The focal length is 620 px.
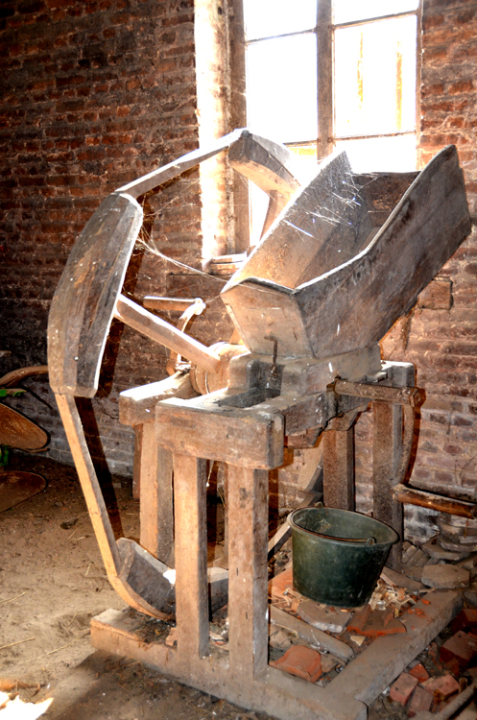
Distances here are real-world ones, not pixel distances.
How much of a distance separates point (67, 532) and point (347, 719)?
261 centimetres

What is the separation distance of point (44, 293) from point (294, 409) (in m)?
3.49

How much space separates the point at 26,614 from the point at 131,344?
2.18 metres

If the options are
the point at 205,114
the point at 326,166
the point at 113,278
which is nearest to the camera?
the point at 113,278

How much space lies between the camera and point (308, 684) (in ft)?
7.98

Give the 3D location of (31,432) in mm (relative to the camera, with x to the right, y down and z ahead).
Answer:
(-1682, 588, 5051)

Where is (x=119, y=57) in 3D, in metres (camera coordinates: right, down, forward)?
(-0.87, -2.21, 4.54)

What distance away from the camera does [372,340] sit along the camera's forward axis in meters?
2.93

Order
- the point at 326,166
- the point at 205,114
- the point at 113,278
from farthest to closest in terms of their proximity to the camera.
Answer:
the point at 205,114, the point at 326,166, the point at 113,278

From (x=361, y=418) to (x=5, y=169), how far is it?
12.1ft

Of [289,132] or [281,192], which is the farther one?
[289,132]

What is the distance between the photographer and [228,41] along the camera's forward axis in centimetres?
444

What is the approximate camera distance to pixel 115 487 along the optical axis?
5.02m

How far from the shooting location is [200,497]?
2508mm

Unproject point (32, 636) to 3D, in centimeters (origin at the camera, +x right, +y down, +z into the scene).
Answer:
(-106, 142, 319)

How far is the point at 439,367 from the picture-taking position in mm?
3730

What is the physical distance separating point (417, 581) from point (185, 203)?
2.89 meters

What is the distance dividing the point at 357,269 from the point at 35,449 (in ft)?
12.2

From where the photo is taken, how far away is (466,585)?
3.13 metres

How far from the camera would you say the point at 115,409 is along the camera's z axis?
5.12 meters

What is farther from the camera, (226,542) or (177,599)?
(226,542)

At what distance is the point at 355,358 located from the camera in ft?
9.41

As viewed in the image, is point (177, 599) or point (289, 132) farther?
point (289, 132)
